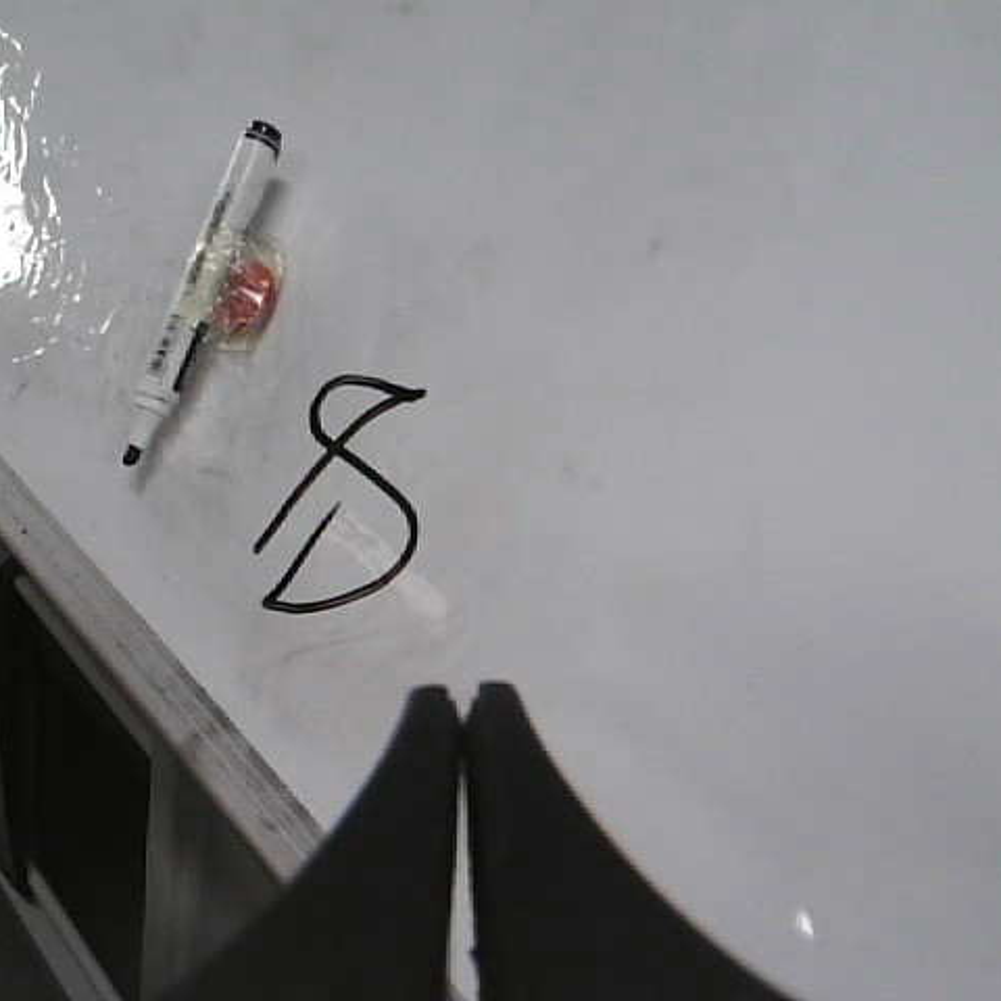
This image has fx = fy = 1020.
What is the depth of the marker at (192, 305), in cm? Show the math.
Physical size ≈ 13.8 cm
Opposite edges: (127, 466), (268, 123)
Apparent size = sqrt((268 - 127)^2 + (466 - 123)^2) = 371 px
Depth = focal length * physical size / apparent size = 1020 * 13.8 / 371 = 37.9 cm
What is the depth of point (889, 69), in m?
0.308
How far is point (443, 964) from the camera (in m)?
0.066
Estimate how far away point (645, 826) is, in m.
0.266
